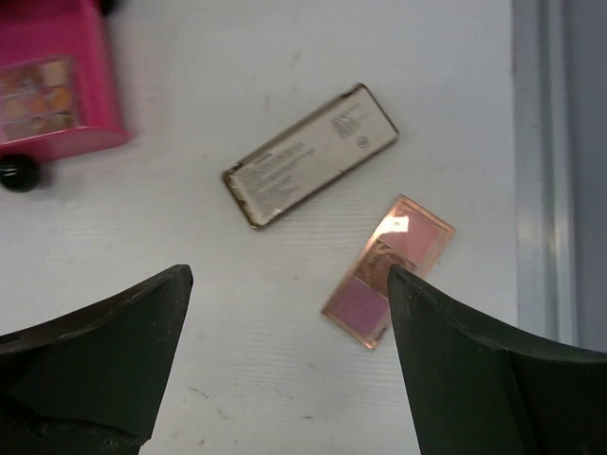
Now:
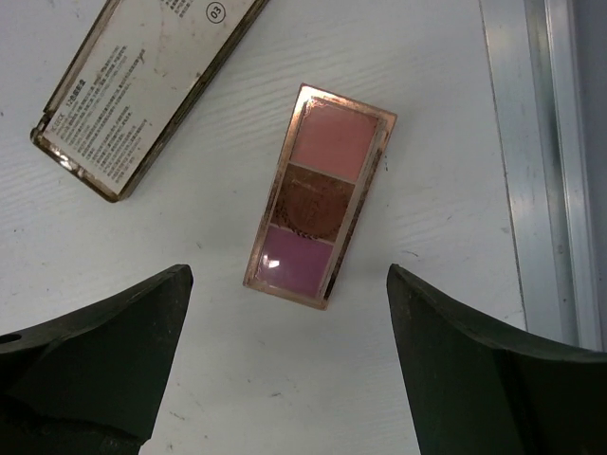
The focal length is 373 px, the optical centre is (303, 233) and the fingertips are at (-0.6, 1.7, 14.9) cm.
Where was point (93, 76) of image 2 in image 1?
[277, 153]
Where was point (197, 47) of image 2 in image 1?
[345, 157]
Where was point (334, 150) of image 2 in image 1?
[409, 239]
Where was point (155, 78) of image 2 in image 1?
[314, 165]
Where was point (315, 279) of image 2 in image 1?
[372, 324]
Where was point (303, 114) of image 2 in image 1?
[395, 211]
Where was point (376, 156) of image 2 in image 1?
[434, 253]
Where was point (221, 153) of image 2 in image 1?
[334, 221]
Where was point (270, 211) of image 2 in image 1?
[355, 266]
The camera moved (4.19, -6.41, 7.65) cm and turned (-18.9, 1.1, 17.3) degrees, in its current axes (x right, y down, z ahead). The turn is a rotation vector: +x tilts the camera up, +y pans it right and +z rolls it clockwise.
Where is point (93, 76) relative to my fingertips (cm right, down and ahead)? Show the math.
In image 1: (277, 153)
Lens distortion: small
Corrected for the turn = (277, 153) rotated by (18.9, -1.1, -17.3) degrees = (220, 26)
Shift in x = 220 - 93 = 127 px
Pixels from centre = 220 - 303 = -83 px
Depth = (focal length * move right - pixels from centre * move ahead) / shift = (373 * 4.19 - (-83) * 7.65) / 127 = (1562.87 - (-634.95)) / 127 = 2197.82 / 127 = 17.3 cm
Right of the camera: about -9.9 cm
Down from the camera: about -7.4 cm
From the fingertips = (right, down, depth) - fingertips = (-9.9, -7.4, 17.3) - (-0.6, 1.7, 14.9) = (-9.3, -9.1, 2.4) cm
Between the fingers? no
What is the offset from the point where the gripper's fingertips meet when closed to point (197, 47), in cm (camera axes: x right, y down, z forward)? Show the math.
In image 1: (345, 157)
Lens distortion: small
Corrected for the turn = (345, 157) rotated by (18.9, -1.1, -17.3) degrees = (295, 6)
Shift in x = 295 - 197 = 98 px
Pixels from centre = 295 - 303 = -8 px
Depth = (focal length * move right - pixels from centre * move ahead) / shift = (373 * 4.19 - (-8) * 7.65) / 98 = (1562.87 - (-61.2)) / 98 = 1624.07 / 98 = 16.6 cm
Right of the camera = (x - centre x) * depth / focal length = (197 - 303) * 16.6 / 373 = -4.7 cm
Down from the camera = (y - centre y) * depth / focal length = (47 - 233) * 16.6 / 373 = -8.3 cm
From the fingertips = (right, down, depth) - fingertips = (-4.7, -8.3, 16.6) - (-0.6, 1.7, 14.9) = (-4.1, -10.0, 1.7) cm
Between the fingers? no
